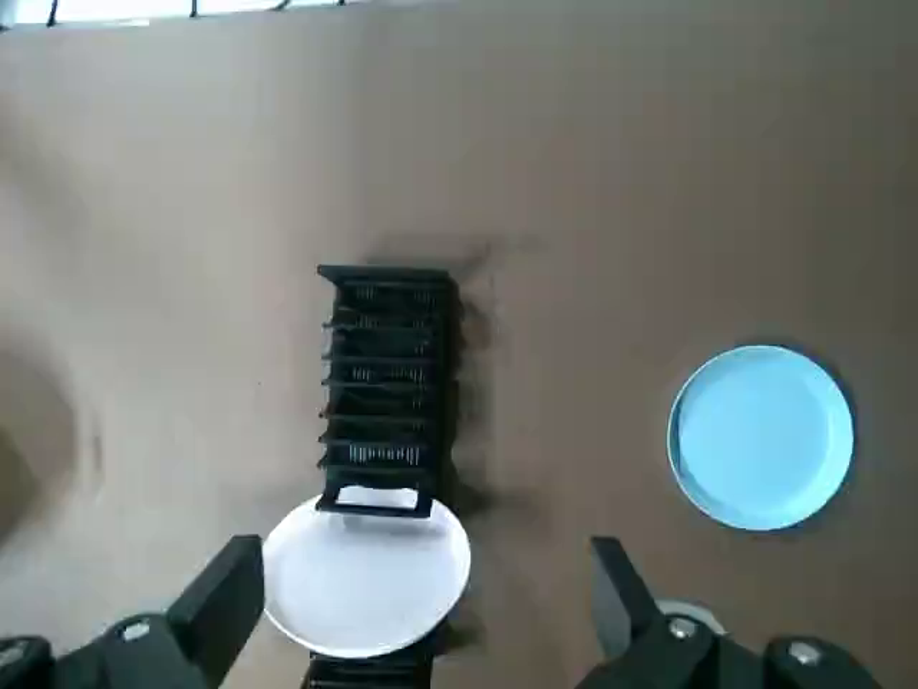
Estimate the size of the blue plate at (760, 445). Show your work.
True size ~ 18.5 cm
Edge pixels: (760, 346), (760, 530)
Size in pixels = 530 - 346 = 184 px
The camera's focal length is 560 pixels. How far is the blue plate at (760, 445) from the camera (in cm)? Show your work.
Distance = focal length * true size / size in pixels = 560 * 18.5 / 184 = 56.3 cm
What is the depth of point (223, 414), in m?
0.584
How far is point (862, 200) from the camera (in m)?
0.562
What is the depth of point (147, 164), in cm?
58.3
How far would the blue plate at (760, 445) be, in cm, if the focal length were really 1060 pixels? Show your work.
Distance = focal length * true size / size in pixels = 1060 * 18.5 / 184 = 106.6 cm
